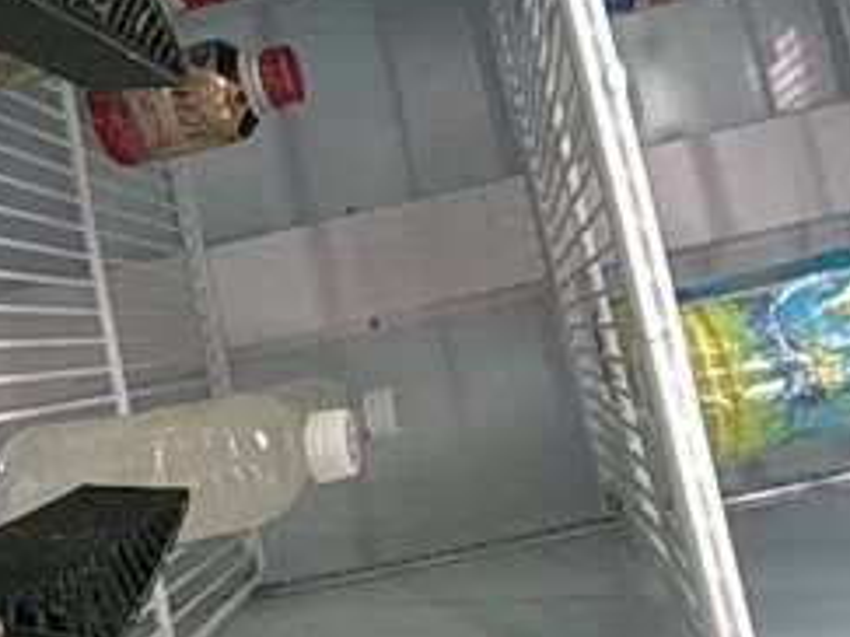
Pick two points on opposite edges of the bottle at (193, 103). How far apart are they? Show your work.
Physical size ≈ 13.1 cm
Opposite edges: (102, 145), (296, 57)
Apparent size = √((296 − 102)² + (145 − 57)²) = 213 px
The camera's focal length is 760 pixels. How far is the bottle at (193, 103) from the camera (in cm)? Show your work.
Distance = focal length × physical size ÷ apparent size = 760 × 13.1 ÷ 213 = 46.7 cm
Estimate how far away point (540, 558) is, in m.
0.522
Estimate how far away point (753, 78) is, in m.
0.607
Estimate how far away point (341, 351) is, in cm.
61.5
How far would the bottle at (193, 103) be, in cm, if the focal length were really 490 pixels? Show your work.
Distance = focal length × physical size ÷ apparent size = 490 × 13.1 ÷ 213 = 30.1 cm
